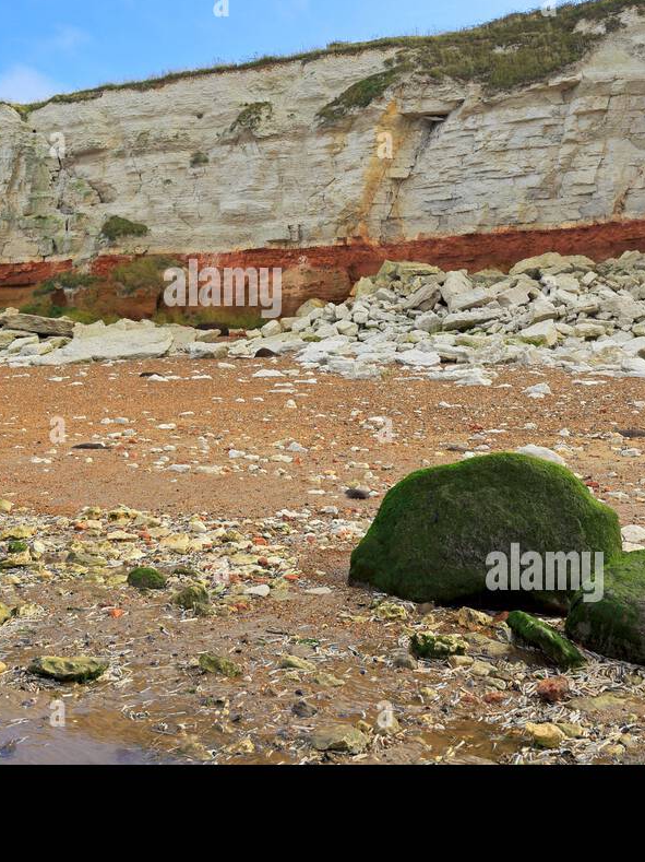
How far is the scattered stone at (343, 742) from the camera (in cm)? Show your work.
Opposite edges: (310, 739), (369, 741)
Actual size ≈ 25.4 cm
Size in pixels = √((369 - 310)² + (741 - 739)²) = 59 px
Focal length ≈ 820 px
Depth = focal length · actual size / size in pixels = 820 · 25.4 / 59 = 353.0 cm
